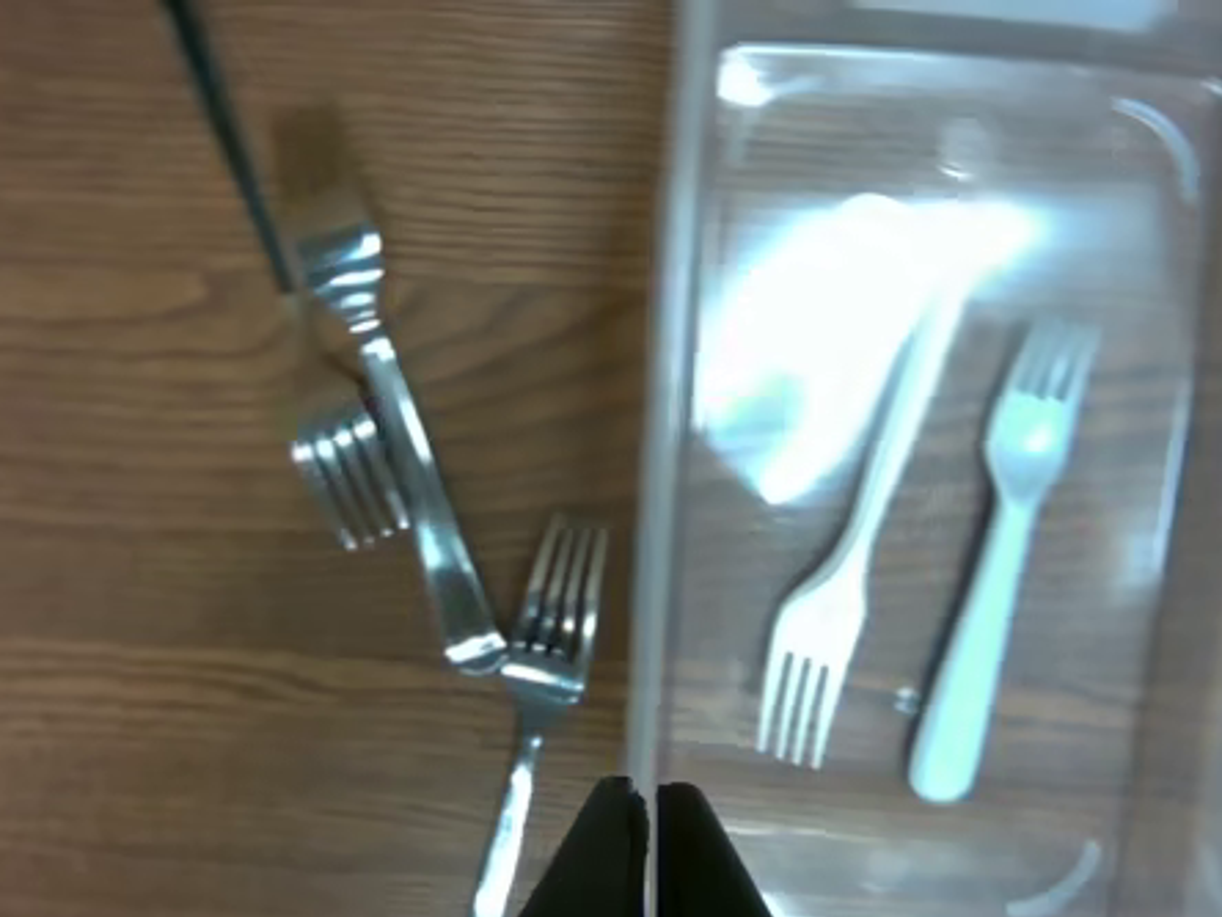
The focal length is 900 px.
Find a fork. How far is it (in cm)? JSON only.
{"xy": [1038, 403], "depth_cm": 28.9}
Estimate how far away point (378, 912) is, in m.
0.31
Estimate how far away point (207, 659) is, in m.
0.30
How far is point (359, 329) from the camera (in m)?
0.28
